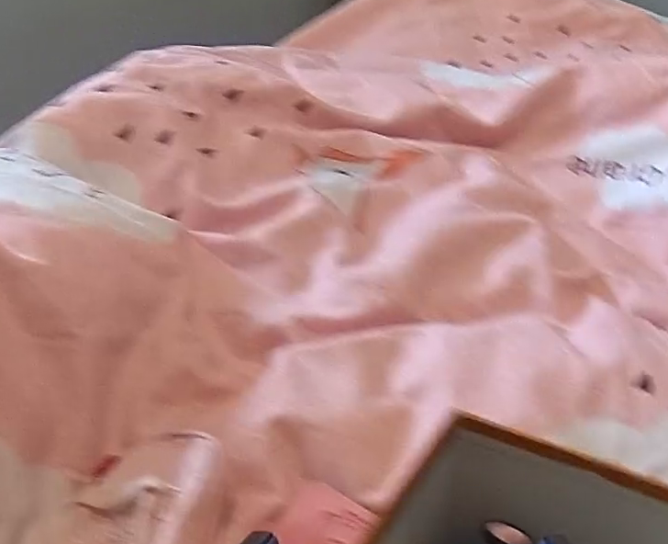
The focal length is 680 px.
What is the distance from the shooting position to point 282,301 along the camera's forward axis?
1.467 feet

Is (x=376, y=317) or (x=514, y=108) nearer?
(x=376, y=317)

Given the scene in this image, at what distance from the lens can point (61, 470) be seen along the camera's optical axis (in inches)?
13.73

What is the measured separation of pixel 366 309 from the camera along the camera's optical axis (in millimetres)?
436

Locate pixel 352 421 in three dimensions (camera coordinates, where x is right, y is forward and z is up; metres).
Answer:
(0.010, 0.364, -0.080)

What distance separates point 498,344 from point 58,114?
0.405m

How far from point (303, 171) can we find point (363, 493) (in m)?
0.297

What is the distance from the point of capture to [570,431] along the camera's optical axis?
345mm

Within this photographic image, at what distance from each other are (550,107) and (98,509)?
21.35 inches

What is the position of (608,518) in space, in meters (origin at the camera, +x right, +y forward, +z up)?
(0.107, 0.241, -0.095)

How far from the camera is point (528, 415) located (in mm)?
352

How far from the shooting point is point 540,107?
642 mm

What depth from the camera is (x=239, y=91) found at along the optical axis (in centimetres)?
59.8

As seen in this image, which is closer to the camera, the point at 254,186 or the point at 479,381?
the point at 479,381

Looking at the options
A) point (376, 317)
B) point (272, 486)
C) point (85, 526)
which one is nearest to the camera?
point (85, 526)

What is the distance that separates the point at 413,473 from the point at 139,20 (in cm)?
152.5

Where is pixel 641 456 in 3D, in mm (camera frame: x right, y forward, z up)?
(163, 330, -95)

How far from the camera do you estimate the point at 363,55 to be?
2.753ft

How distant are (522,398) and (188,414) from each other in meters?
0.192

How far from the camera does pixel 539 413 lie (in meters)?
0.353

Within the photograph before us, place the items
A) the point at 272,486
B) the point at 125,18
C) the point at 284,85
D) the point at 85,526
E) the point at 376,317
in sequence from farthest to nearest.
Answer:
1. the point at 125,18
2. the point at 284,85
3. the point at 376,317
4. the point at 272,486
5. the point at 85,526

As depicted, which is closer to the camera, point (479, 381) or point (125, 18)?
point (479, 381)

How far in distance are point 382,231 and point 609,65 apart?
33.7 centimetres
